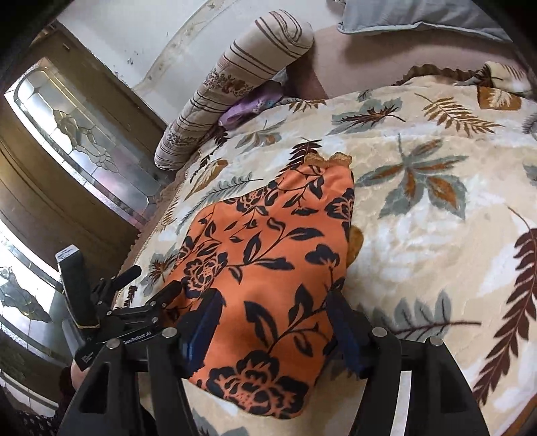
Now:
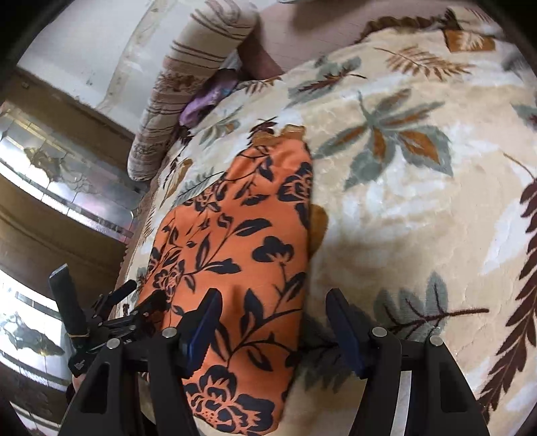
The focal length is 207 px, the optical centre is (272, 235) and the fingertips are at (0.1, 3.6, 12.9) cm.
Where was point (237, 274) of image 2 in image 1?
[289, 271]
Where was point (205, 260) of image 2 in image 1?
[255, 256]
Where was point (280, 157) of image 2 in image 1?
[330, 179]
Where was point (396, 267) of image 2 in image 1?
[414, 283]
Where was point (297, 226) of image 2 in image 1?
[343, 240]
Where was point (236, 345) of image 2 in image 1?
[282, 332]
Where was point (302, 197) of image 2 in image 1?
[347, 217]
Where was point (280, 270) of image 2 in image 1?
[329, 273]
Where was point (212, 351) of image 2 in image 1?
[256, 337]
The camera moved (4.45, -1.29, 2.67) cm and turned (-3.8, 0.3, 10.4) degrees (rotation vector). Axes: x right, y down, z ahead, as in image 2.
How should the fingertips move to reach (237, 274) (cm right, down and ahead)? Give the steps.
In image 1: (289, 271)
Lens distortion: small
Without the rotation = (289, 271) rotated by (3.8, -0.3, -10.4) degrees = (293, 254)
Disparity in x = 293 − 237 = 56 px
Pixels from centre = 293 − 272 = 21 px
Depth = (focal length × move right − pixels from centre × move ahead) ÷ disparity = (207 × 4.45 − 21 × 2.67) ÷ 56 = (921.15 − 56.07) ÷ 56 = 865.08 ÷ 56 = 15.4 cm
Right of the camera = (x − centre x) × depth ÷ focal length = (237 − 272) × 15.4 ÷ 207 = -2.6 cm
Down from the camera = (y − centre y) × depth ÷ focal length = (274 − 235) × 15.4 ÷ 207 = 2.9 cm
Offset = (right, down, depth) − fingertips = (-2.6, 2.9, 15.4) − (0.1, 3.6, 12.9) = (-2.7, -0.7, 2.5) cm
Between the fingers? no
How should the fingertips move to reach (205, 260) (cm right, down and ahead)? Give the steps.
In image 1: (255, 256)
Lens distortion: small
Without the rotation = (255, 256) rotated by (3.8, -0.3, -10.4) degrees = (257, 245)
Disparity in x = 257 − 205 = 52 px
Pixels from centre = 257 − 272 = -15 px
Depth = (focal length × move right − pixels from centre × move ahead) ÷ disparity = (207 × 4.45 − (-15) × 2.67) ÷ 52 = (921.15 − (-40.05)) ÷ 52 = 961.2 ÷ 52 = 18.5 cm
Right of the camera ≈ -6.2 cm
Down from the camera ≈ 2.3 cm
Offset = (right, down, depth) − fingertips = (-6.2, 2.3, 18.5) − (0.1, 3.6, 12.9) = (-6.3, -1.3, 5.6) cm
Between the fingers? no
